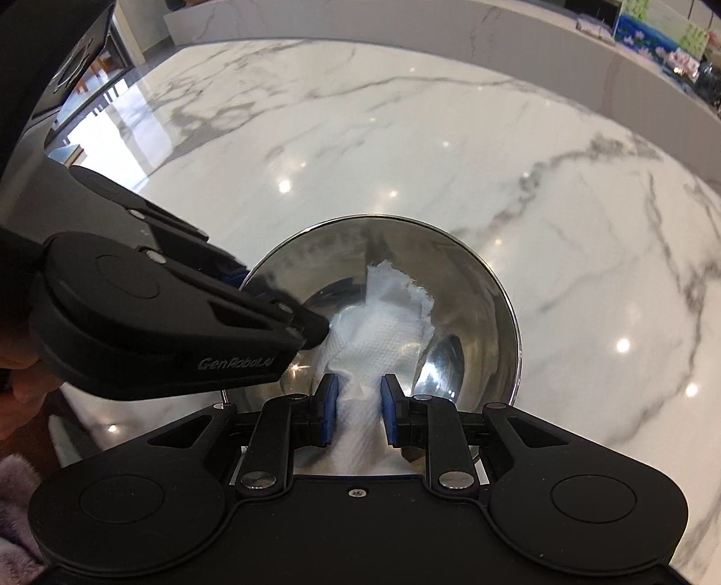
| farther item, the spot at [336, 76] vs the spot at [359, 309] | spot at [336, 76] |
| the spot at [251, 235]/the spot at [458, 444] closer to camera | spot at [458, 444] |
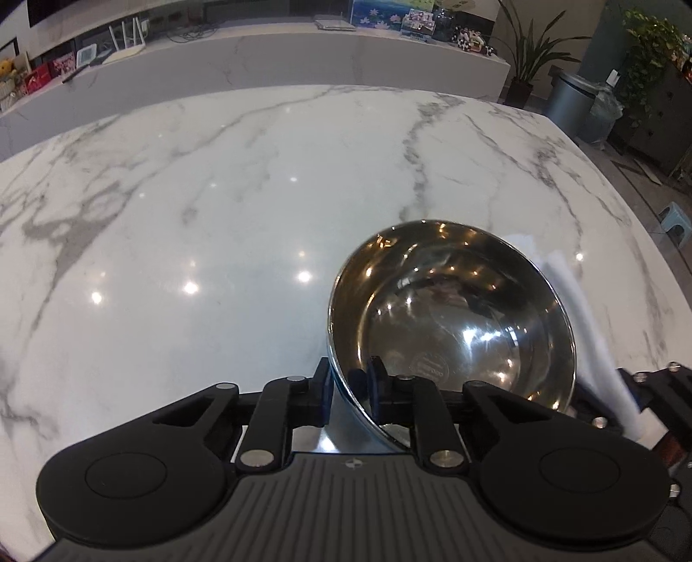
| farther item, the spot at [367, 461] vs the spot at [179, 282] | spot at [179, 282] |
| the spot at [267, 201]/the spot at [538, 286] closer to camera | spot at [538, 286] |
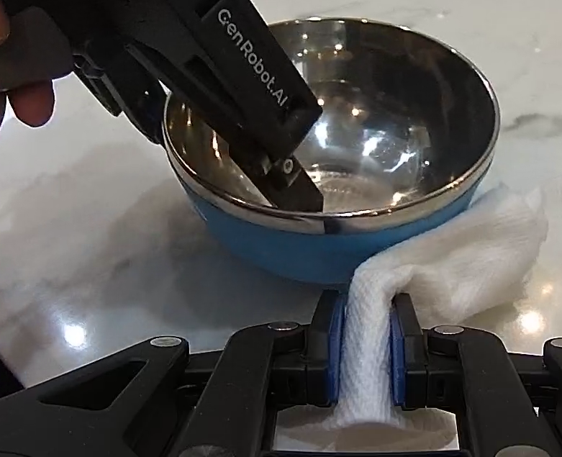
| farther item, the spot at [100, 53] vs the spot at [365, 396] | spot at [100, 53] |
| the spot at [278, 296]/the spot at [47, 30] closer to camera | spot at [47, 30] |
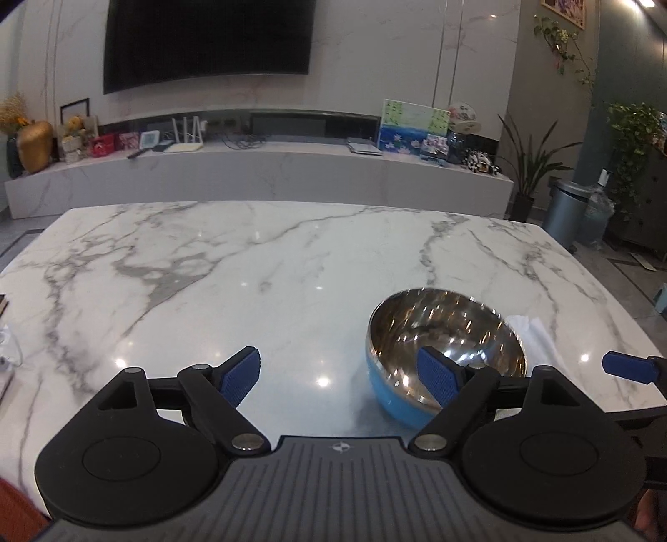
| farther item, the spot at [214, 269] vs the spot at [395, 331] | spot at [214, 269] |
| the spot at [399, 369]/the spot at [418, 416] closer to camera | spot at [418, 416] |
